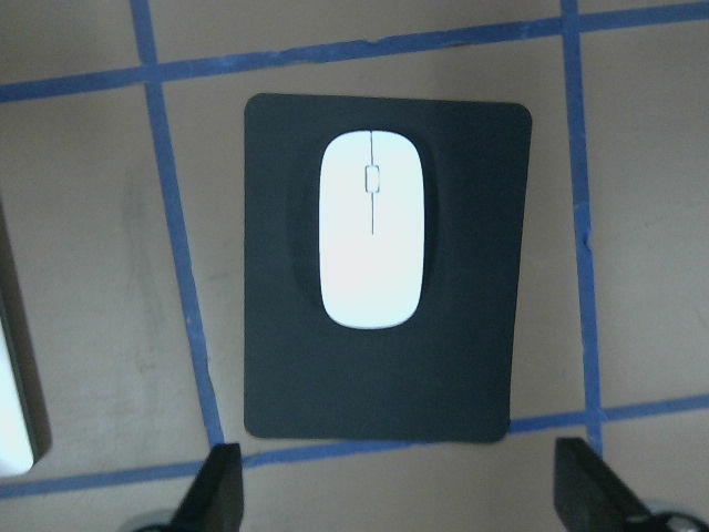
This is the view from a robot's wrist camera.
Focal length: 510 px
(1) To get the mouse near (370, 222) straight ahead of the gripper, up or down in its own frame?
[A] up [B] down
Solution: [A]
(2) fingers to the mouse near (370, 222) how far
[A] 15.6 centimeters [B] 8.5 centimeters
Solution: [A]
